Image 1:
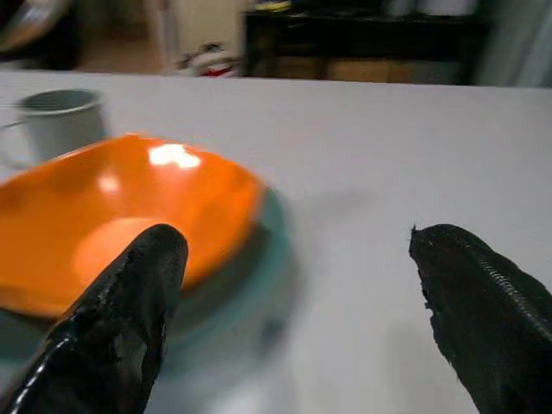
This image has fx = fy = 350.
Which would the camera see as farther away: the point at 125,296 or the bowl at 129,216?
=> the bowl at 129,216
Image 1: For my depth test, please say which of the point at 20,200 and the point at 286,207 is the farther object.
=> the point at 286,207
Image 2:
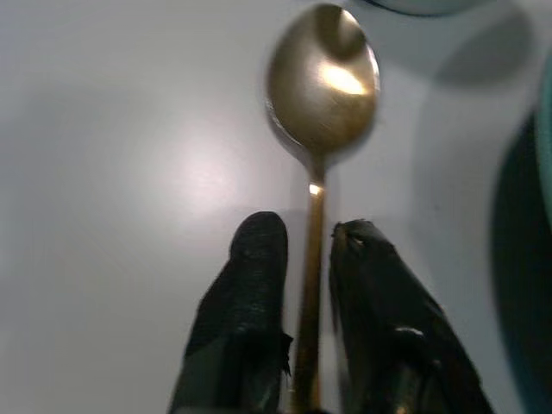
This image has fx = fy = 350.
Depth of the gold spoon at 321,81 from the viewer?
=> 4.5 inches
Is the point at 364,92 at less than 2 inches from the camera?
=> no
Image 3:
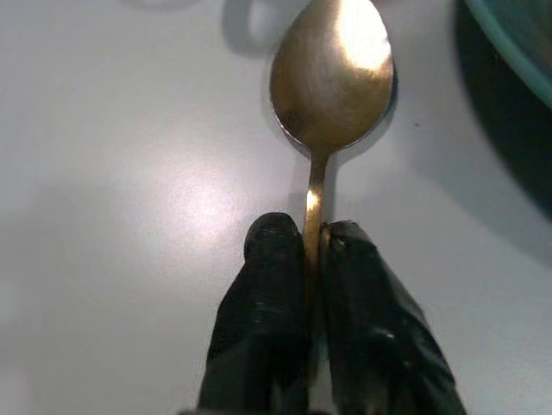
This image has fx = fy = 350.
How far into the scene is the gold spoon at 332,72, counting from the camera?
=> 4.0 inches
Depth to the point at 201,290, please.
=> 4.0 inches
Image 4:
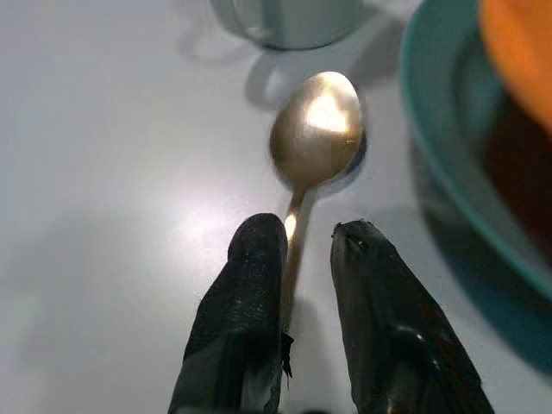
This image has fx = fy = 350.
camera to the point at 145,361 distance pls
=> 4.5 inches
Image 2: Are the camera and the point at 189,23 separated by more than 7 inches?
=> no
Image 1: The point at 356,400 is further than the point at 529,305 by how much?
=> 4.9 inches
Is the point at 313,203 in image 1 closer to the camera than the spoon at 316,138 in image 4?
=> no
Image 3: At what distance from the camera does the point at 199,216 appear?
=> 4.2 inches
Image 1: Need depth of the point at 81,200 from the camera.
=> 10.7 inches
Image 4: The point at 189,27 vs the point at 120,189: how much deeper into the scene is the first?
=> 2.1 inches
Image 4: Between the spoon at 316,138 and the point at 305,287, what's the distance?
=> 2.4 inches
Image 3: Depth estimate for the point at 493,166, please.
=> 4.0 inches
